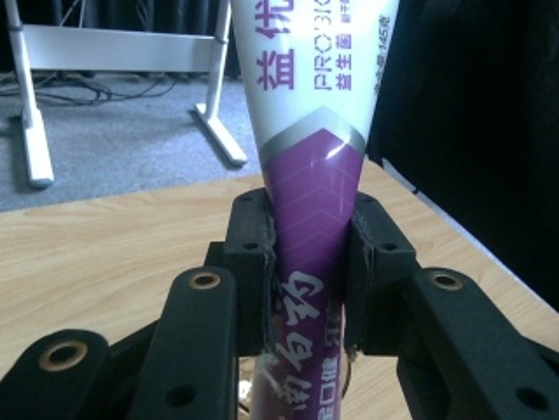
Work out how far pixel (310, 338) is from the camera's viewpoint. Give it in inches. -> It's about 3.7 in away.
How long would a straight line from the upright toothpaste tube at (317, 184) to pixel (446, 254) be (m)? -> roughly 0.439 m
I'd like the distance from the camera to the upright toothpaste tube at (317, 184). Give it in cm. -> The upright toothpaste tube at (317, 184) sits about 8.6 cm away.
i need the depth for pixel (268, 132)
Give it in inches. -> It's roughly 3.3 in from the lens.
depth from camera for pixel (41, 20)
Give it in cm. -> Pixel (41, 20) sits about 155.2 cm away.
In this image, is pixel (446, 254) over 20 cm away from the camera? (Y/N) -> Y
